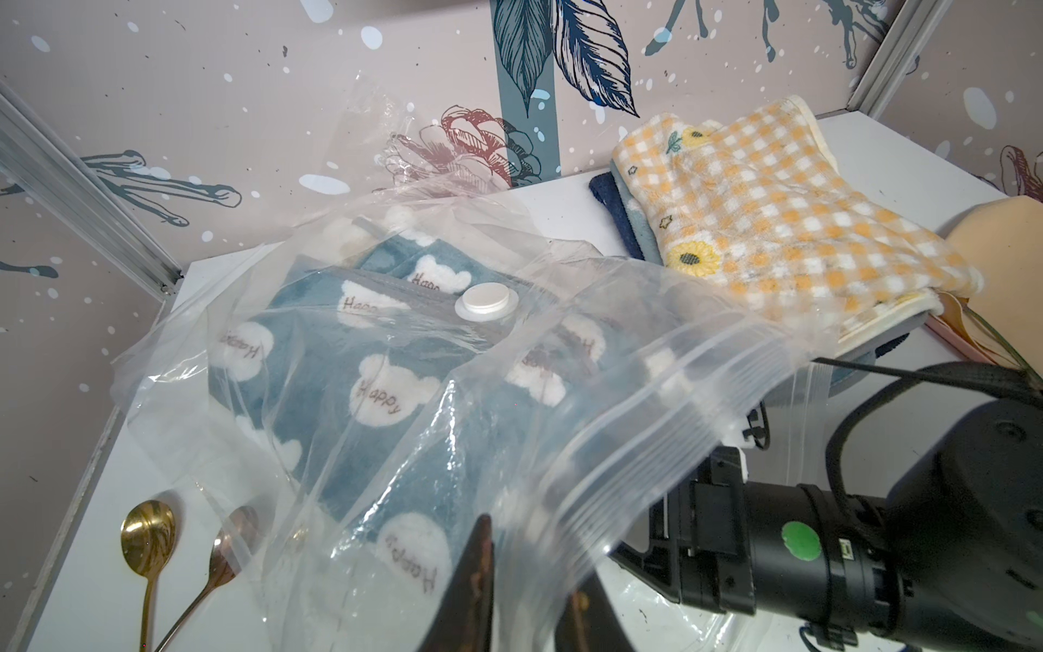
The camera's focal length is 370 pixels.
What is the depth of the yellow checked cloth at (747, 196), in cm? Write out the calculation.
Physical size ≈ 31.8 cm
Edges: (664, 114), (884, 330)
Size in pixels = √((884 - 664)² + (330 - 114)²) = 308 px
Distance from the camera = focal length × physical size / size in pixels = 370 × 31.8 / 308 = 38.2 cm
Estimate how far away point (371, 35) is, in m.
0.447
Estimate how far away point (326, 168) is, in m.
0.531
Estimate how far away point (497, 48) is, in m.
0.493
